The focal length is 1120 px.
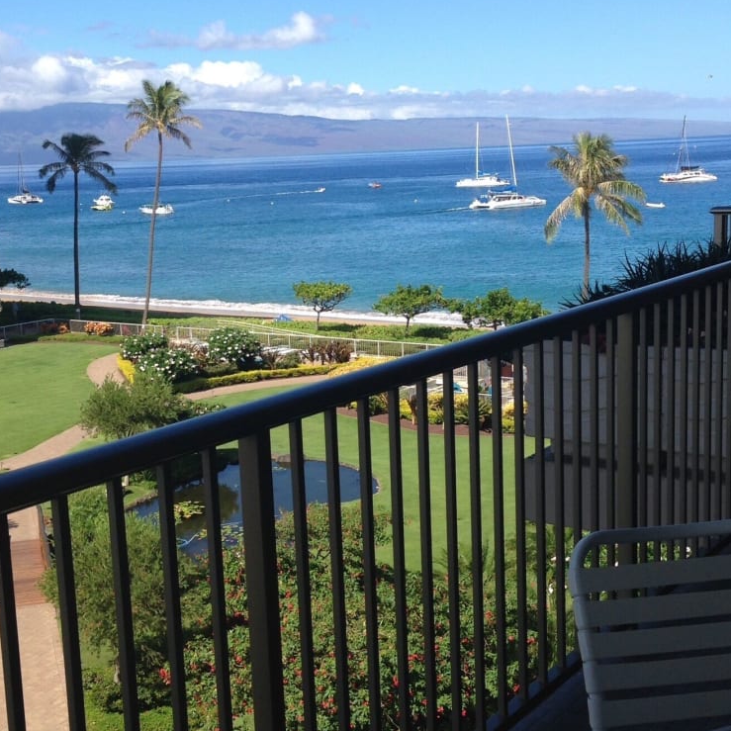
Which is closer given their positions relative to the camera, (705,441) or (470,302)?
(705,441)

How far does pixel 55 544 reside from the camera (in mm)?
1290

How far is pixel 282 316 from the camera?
192 ft

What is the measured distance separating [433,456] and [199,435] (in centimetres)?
2361

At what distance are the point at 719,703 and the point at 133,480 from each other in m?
23.0

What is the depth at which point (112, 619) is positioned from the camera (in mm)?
10742

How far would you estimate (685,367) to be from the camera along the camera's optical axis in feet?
11.6

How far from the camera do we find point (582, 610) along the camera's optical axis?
1.67m

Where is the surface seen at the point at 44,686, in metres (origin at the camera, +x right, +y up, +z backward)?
(-4.35, -4.35, -14.97)

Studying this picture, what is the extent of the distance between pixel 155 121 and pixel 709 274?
58.2 metres

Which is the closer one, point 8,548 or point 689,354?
point 8,548

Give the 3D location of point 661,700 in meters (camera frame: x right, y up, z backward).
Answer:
(0.44, -0.50, -1.68)

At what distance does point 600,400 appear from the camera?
4.89 meters

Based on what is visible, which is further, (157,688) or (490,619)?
(157,688)

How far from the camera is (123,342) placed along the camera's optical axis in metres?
45.9

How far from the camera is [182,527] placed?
21.3m

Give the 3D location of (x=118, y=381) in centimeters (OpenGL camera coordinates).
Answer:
(-883, -57, -3964)

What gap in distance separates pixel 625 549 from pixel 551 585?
9.93m

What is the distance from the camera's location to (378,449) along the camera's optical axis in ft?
86.9

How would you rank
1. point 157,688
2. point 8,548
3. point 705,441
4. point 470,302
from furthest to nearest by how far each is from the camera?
point 470,302 > point 157,688 > point 705,441 > point 8,548

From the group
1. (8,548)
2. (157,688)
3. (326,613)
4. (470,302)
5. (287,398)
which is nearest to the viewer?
(8,548)

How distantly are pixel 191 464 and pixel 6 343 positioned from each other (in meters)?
31.5

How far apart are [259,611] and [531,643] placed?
8.37 m
